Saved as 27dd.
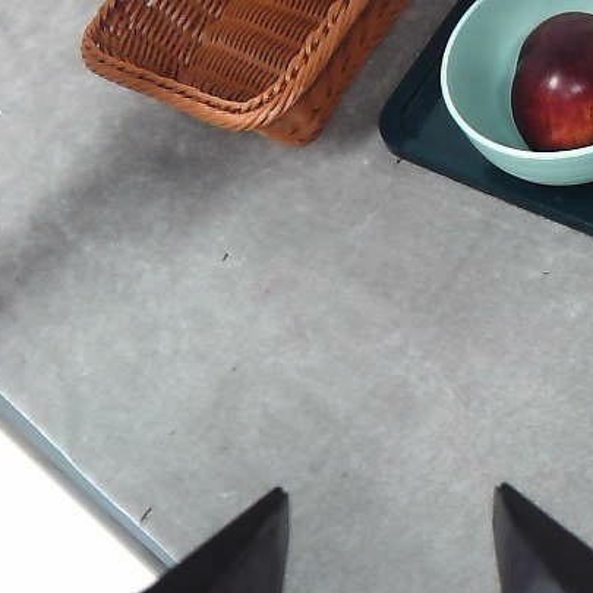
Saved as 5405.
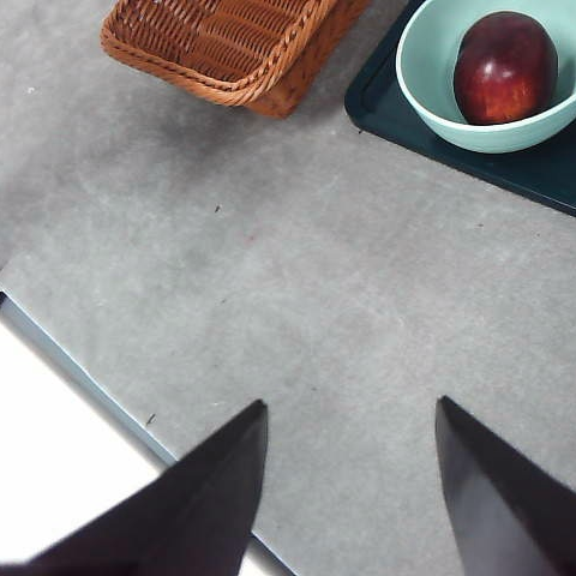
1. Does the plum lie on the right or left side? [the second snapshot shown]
right
